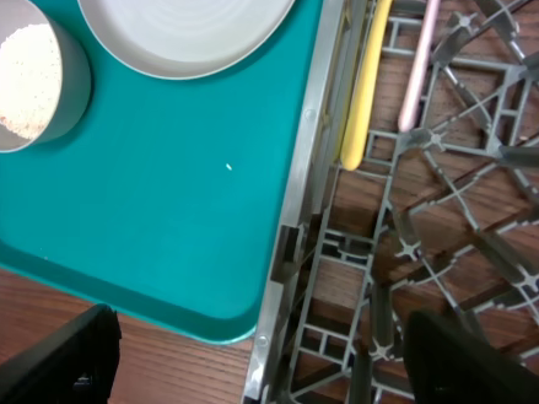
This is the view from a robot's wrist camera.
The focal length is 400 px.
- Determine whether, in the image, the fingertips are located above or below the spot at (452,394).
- above
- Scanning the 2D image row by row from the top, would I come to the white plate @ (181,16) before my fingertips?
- yes
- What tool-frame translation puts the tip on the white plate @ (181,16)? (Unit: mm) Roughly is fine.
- 62 mm left, then 60 mm up, then 254 mm forward
